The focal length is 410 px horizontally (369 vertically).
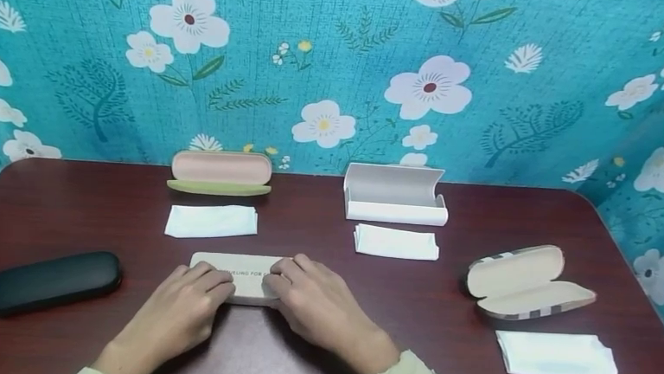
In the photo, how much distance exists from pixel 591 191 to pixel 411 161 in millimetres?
354

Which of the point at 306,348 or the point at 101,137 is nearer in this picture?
the point at 306,348

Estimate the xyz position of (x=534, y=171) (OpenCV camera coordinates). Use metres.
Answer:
(0.335, -0.029, 0.728)

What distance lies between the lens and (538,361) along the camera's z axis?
549 millimetres

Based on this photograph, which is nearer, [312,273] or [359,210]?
[312,273]

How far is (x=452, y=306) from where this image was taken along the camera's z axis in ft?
1.943

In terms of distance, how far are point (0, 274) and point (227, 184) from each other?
32.1 centimetres

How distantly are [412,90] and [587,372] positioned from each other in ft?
1.491

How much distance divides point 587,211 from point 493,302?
1.143 ft

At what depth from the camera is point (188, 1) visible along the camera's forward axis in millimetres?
446

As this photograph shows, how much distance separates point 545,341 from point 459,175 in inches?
11.87

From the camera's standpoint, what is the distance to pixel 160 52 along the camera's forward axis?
49.0 centimetres

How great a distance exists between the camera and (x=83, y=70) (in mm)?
506

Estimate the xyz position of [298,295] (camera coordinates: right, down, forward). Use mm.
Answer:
(-36, 131, 442)

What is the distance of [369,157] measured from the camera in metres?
0.681

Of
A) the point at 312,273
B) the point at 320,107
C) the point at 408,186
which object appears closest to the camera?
the point at 312,273

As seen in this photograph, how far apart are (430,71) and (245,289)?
1.304 ft

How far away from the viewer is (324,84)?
556 millimetres

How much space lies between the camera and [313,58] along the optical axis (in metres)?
0.518

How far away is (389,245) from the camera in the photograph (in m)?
0.620

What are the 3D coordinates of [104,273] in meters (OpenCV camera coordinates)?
(-0.294, 0.123, 0.497)

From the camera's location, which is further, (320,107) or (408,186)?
(408,186)

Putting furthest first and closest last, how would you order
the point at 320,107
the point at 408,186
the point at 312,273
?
the point at 408,186 → the point at 320,107 → the point at 312,273
